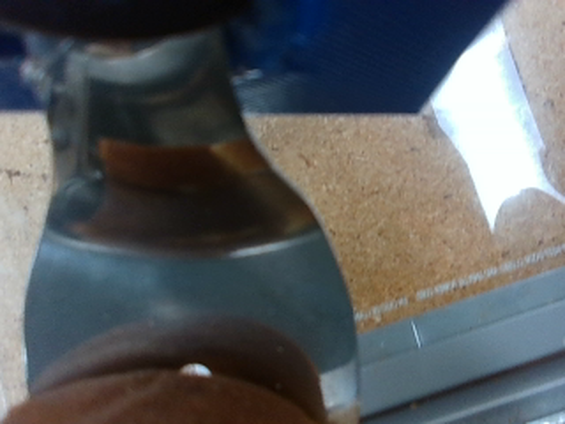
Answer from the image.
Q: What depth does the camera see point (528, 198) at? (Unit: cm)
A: Looks like 23.3 centimetres.
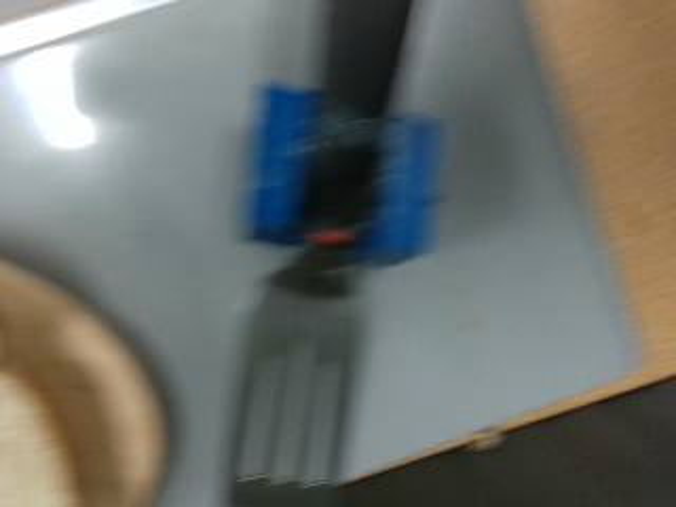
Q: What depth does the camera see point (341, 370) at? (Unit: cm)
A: Looks like 22.9 centimetres.
